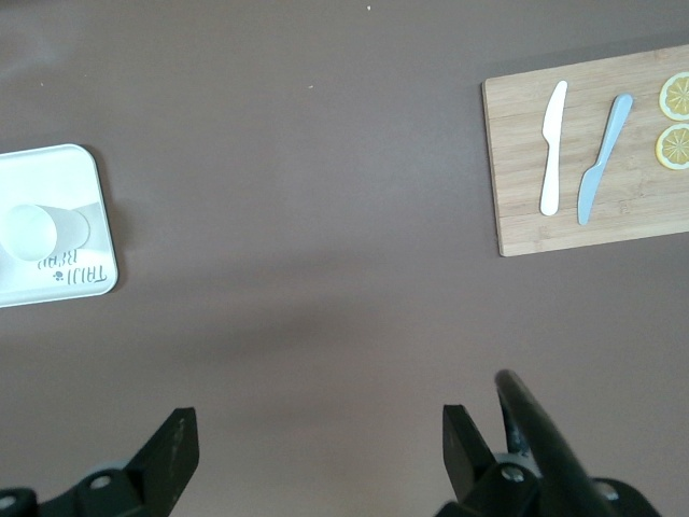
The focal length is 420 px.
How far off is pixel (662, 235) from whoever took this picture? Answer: around 55.8 centimetres
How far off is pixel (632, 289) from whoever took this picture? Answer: around 57.9 centimetres
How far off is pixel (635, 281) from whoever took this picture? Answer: around 57.8 centimetres
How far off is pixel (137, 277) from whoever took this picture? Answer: around 61.6 centimetres
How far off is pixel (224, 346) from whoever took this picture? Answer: around 62.3 centimetres
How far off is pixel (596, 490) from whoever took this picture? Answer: around 8.7 centimetres
